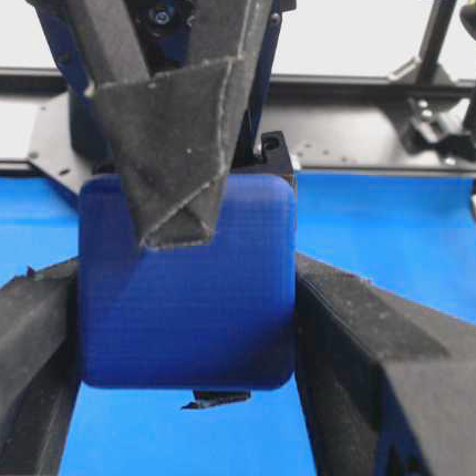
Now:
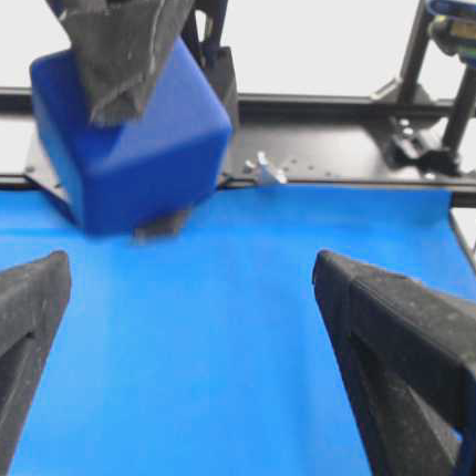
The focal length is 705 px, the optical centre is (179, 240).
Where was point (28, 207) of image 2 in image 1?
[32, 195]
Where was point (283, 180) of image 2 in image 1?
[298, 167]
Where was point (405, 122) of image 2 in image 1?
[424, 104]
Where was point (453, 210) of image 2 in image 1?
[474, 198]
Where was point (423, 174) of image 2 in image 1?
[442, 159]
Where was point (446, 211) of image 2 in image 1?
[467, 199]
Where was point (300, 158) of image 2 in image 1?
[315, 142]
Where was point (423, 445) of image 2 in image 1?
on the gripper
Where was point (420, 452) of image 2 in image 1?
on the gripper
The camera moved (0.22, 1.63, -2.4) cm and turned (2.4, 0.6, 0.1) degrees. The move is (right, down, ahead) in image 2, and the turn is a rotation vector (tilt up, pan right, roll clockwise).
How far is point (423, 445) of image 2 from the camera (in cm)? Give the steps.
Same point in image 1: it moves with the camera, so can't triangulate
Depth by eye ≈ 12.4 cm
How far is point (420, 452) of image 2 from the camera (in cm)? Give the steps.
Same point in image 1: it moves with the camera, so can't triangulate
Depth by eye ≈ 12.3 cm
